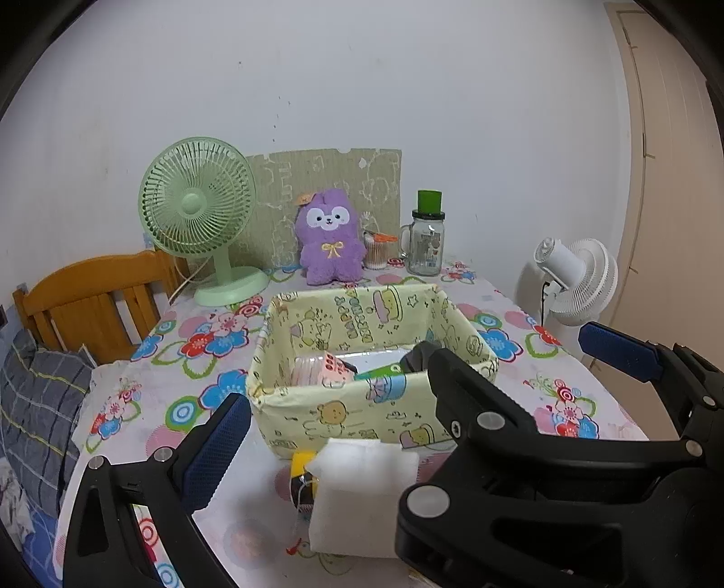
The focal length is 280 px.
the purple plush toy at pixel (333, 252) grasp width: 12.0 cm
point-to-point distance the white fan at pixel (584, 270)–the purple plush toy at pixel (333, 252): 70.1 cm
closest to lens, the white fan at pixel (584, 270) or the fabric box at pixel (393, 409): the fabric box
